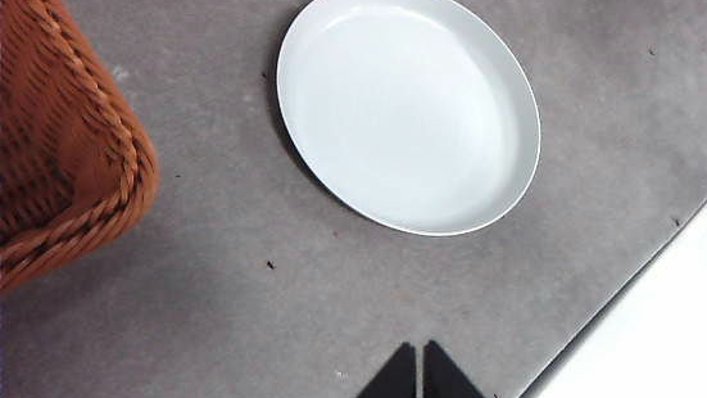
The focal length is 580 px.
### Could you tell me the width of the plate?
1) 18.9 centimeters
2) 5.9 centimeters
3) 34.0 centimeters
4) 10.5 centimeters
1

